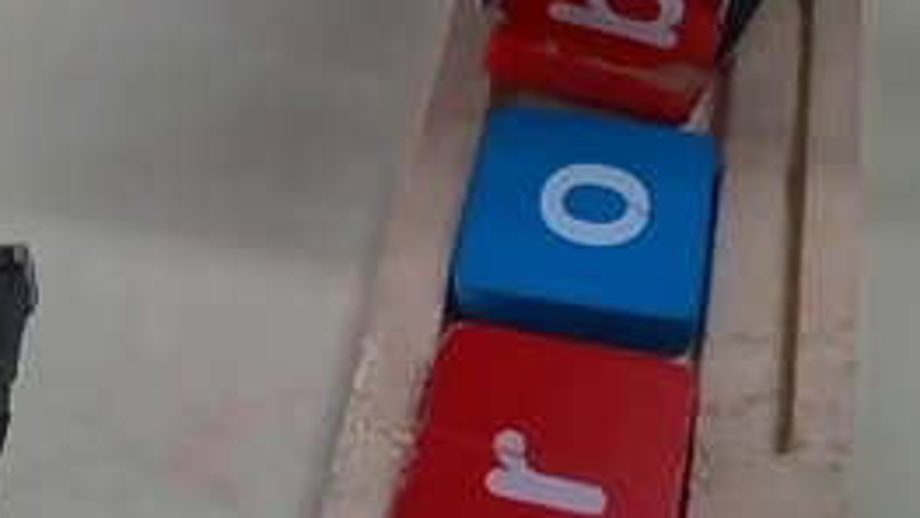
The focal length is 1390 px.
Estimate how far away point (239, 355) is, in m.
0.18
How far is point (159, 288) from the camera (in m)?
0.19
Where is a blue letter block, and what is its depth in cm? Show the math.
Location: (582, 243)
Opposite edges: (467, 207), (708, 247)
Span in the image = sqrt((708 - 467)**2 + (247 - 207)**2) = 244 px
Real span ~ 3.1 cm
Depth = focal length * real span / span in the image = 1390 * 3.1 / 244 = 17.7 cm
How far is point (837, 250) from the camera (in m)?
0.18
